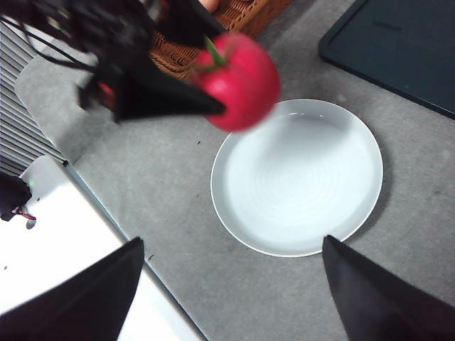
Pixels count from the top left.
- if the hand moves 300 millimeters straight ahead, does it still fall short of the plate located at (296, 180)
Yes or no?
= No.
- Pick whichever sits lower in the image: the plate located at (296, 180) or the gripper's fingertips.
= The gripper's fingertips.
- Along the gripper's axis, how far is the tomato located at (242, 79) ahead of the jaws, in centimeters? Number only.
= 12.7
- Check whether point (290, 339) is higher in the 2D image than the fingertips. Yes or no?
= No.
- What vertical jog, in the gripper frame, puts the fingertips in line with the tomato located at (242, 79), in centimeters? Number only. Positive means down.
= -5.0
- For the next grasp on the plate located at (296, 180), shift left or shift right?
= right
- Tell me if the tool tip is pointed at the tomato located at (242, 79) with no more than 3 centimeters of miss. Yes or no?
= No.
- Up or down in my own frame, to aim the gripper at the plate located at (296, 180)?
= down
